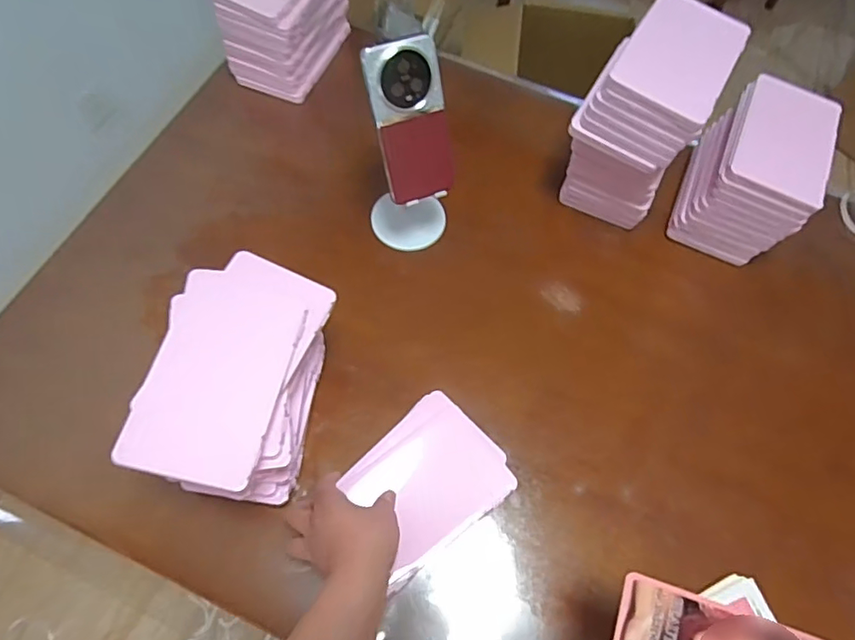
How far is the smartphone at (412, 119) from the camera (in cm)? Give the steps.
Edges: (394, 40), (430, 196)
True size across the view ≈ 17.1 cm
Apparent size = sqrt((430 - 394)^2 + (196 - 40)^2) = 160 px
Focal length ≈ 560 px
Distance from the camera = focal length * true size / apparent size = 560 * 17.1 / 160 = 59.9 cm
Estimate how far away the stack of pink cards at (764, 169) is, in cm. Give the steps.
Edges: (794, 85), (724, 261)
True size across the view ≈ 24.5 cm
Apparent size = sqrt((794 - 724)^2 + (261 - 85)^2) = 189 px
Distance from the camera = focal length * true size / apparent size = 560 * 24.5 / 189 = 72.6 cm
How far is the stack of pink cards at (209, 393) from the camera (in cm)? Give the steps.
Edges: (275, 263), (192, 492)
True size across the view ≈ 24.0 cm
Apparent size = sqrt((275 - 192)^2 + (492 - 263)^2) = 244 px
Distance from the camera = focal length * true size / apparent size = 560 * 24.0 / 244 = 55.1 cm
